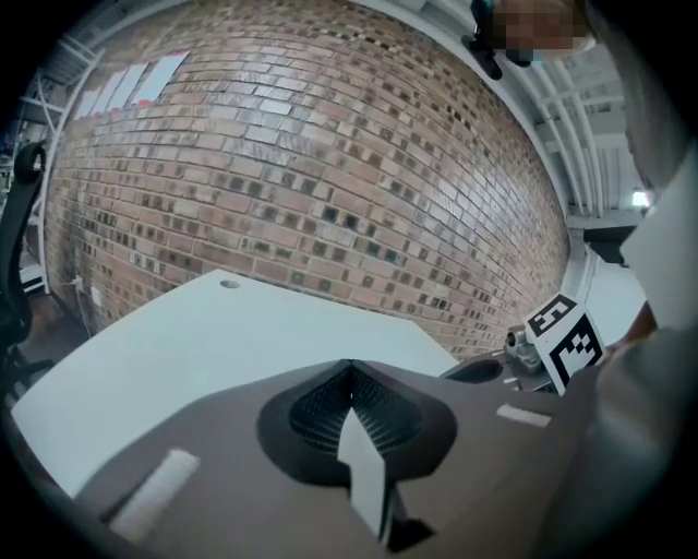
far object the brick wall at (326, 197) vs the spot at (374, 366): brick wall at (326, 197)
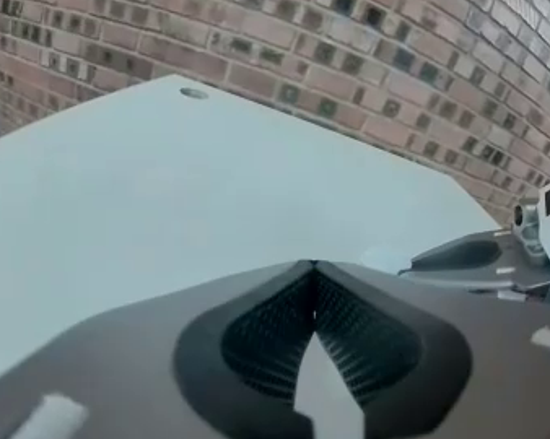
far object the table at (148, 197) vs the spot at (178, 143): spot at (178, 143)
